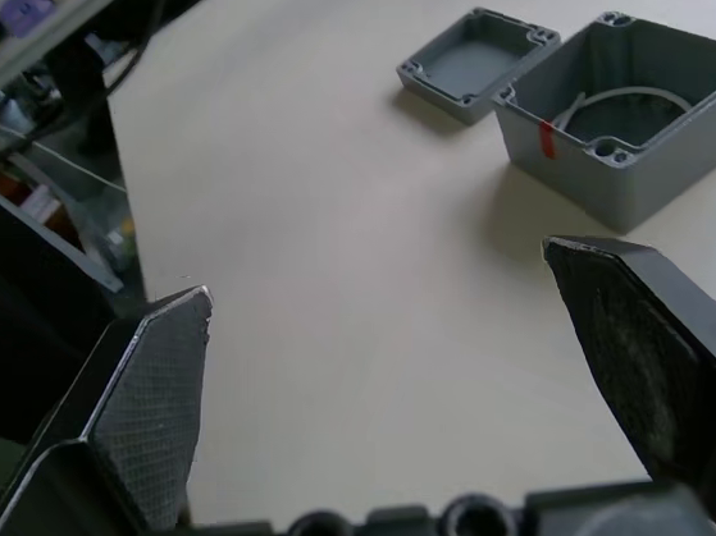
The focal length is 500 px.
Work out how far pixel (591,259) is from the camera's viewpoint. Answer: 8.7 centimeters
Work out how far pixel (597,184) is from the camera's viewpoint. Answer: 22.2 centimeters
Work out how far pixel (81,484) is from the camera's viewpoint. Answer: 6.0 centimeters
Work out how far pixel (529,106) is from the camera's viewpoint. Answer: 26.0 centimeters
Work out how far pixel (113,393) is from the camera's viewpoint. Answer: 6.4 centimeters
